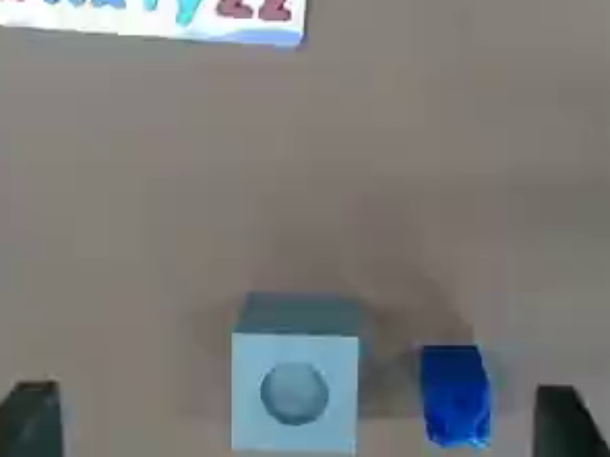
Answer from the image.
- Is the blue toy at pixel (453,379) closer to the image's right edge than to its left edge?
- yes
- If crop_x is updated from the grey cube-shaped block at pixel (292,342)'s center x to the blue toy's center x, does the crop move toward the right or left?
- right
